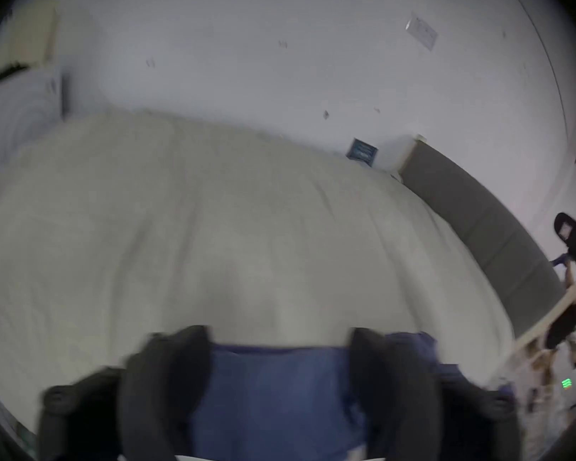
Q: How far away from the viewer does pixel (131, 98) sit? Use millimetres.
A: It's 724mm away.
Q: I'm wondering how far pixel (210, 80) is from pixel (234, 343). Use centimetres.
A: It comes to 109.1cm.
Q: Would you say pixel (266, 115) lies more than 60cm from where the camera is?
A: Yes.
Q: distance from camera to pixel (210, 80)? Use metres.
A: Estimated at 0.774m.
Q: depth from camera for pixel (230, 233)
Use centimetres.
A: Estimated at 34.8cm.
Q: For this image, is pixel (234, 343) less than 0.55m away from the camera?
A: Yes.
